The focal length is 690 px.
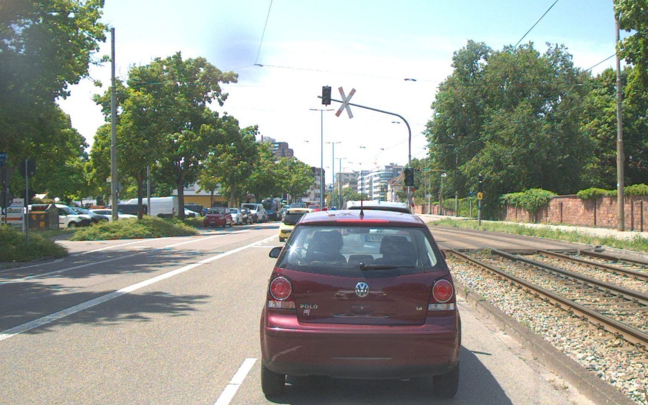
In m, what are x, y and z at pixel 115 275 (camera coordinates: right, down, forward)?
(-4.58, 1.54, 15.52)

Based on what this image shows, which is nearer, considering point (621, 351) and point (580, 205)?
point (621, 351)

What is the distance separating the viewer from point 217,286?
1324 cm

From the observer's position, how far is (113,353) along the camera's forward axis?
720cm

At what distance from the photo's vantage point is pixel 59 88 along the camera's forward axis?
23.5m

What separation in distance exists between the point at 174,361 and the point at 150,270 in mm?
10165

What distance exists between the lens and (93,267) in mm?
18623

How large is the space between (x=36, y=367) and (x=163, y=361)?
1.14 metres

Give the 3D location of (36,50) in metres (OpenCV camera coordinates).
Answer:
(-8.62, -4.35, 21.32)

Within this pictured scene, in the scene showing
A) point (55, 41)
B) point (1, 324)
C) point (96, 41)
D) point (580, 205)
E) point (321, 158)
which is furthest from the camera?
point (321, 158)

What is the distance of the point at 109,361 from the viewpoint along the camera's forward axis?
6.80 m

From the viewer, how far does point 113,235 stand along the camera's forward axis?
3636 centimetres

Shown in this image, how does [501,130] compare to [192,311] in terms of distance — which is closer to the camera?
[192,311]

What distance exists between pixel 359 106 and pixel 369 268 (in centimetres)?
2516

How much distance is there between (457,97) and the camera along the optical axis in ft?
230

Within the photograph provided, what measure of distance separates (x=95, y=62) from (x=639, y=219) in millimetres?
26567

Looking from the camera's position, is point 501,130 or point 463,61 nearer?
point 501,130

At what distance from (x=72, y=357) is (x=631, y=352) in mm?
5900

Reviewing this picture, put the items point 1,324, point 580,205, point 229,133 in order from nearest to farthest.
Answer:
1. point 1,324
2. point 580,205
3. point 229,133

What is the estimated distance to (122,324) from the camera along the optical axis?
8957mm

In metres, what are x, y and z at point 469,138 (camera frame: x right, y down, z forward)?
(14.89, -6.26, 70.14)

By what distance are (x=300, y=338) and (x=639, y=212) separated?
33.6 metres

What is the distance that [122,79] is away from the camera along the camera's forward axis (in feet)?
140
